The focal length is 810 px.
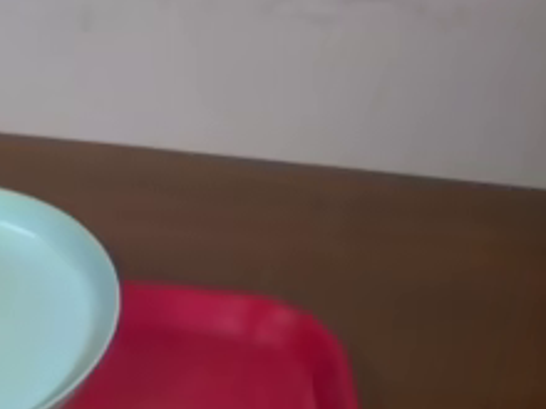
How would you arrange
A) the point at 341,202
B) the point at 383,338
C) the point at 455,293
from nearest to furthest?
the point at 383,338, the point at 455,293, the point at 341,202

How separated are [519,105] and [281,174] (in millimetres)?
181

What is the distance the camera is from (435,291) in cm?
49.9

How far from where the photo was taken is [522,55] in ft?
2.003

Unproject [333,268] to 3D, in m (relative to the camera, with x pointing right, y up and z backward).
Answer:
(0.035, -0.040, -0.501)

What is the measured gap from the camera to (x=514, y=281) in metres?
0.524

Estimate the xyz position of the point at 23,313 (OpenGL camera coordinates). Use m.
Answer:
(-0.123, -0.054, -0.383)

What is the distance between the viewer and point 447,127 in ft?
2.078

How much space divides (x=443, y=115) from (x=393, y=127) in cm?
3.7

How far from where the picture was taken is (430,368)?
427 mm

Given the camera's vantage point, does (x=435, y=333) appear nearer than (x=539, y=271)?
Yes

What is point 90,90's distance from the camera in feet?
1.965

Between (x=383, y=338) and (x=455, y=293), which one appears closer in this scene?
(x=383, y=338)

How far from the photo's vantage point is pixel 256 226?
0.535 m

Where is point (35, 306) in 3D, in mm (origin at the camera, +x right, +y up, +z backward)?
(-118, -51, -388)

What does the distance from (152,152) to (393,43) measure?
19.3cm

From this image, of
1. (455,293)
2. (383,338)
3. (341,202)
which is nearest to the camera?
(383,338)

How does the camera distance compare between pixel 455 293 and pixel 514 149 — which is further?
pixel 514 149

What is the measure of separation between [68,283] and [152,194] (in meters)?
0.163

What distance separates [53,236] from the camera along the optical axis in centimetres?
41.8

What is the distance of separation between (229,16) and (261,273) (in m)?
0.202

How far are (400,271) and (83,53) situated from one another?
0.275 metres

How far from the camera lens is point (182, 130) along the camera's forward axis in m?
0.619
